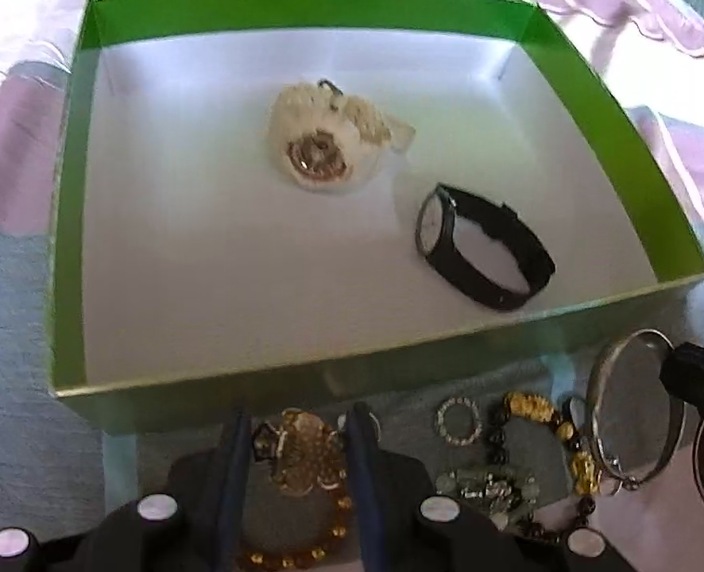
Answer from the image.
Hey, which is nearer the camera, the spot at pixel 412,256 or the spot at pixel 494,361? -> The spot at pixel 494,361.
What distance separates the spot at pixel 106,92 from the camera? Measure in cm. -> Approx. 22.9 centimetres.
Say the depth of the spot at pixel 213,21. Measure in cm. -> Approx. 22.8 centimetres.
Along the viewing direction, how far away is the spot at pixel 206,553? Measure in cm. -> Approx. 6.8 centimetres.
